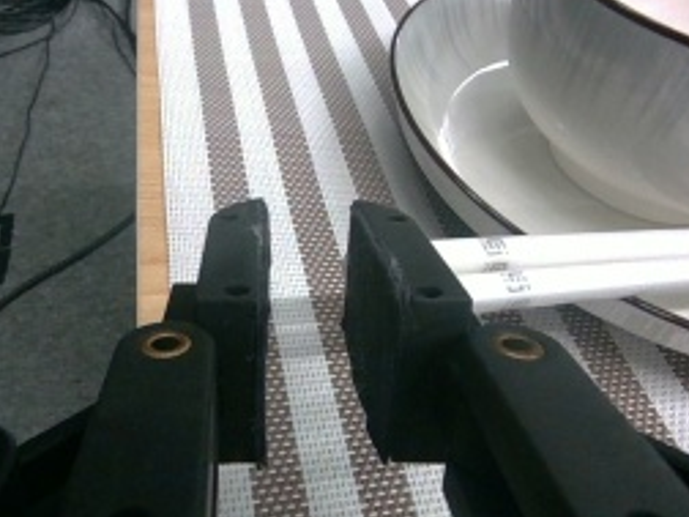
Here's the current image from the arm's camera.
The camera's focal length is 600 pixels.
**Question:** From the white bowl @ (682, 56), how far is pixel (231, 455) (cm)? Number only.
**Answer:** 12.0

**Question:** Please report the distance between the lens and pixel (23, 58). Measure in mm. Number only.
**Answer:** 1188

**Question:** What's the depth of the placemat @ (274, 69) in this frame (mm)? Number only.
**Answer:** 227

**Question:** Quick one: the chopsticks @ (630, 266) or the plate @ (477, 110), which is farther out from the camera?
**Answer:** plate

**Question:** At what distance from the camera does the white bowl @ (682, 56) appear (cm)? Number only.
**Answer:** 13.2

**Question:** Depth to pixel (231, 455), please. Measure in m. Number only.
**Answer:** 0.082

